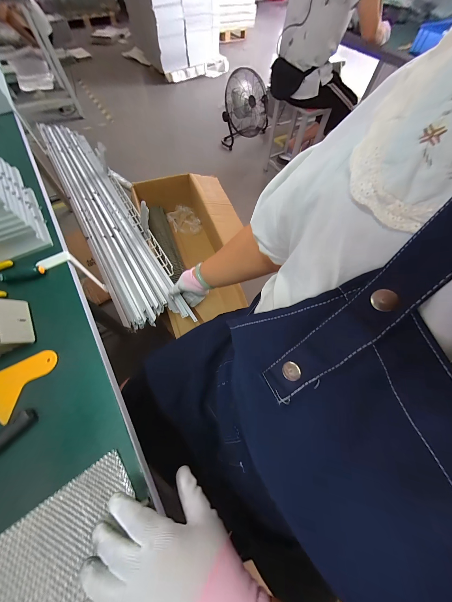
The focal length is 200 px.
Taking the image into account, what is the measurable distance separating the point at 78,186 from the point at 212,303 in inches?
25.48

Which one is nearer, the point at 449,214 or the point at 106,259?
the point at 449,214

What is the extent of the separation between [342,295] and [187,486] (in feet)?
0.883

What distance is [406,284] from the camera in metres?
0.122

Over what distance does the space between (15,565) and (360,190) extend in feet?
1.628

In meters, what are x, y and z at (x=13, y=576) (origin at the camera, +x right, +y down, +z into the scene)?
(-0.232, 0.301, 0.220)

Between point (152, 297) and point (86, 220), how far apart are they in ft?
1.183

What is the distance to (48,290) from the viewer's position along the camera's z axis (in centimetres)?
41.1

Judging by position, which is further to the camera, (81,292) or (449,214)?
(81,292)

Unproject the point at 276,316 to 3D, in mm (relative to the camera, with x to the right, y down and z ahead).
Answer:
(43, 13, 174)

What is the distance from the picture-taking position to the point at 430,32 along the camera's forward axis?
95.4 centimetres

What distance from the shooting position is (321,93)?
1211mm

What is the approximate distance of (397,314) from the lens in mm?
123

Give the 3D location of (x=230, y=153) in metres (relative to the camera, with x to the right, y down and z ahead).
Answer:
(0.040, -1.349, 1.842)

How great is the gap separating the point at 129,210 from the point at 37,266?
446 mm

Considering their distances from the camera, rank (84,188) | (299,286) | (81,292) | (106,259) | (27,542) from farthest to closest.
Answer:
1. (84,188)
2. (106,259)
3. (81,292)
4. (27,542)
5. (299,286)

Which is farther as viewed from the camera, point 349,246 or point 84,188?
point 84,188

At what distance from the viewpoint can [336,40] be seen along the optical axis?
3.431 feet

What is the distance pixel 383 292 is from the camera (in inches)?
5.03

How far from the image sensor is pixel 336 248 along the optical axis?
0.150 m

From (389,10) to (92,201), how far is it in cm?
239.9

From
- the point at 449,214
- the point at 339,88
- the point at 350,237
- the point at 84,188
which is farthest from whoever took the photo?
the point at 339,88

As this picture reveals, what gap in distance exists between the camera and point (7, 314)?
0.330 meters
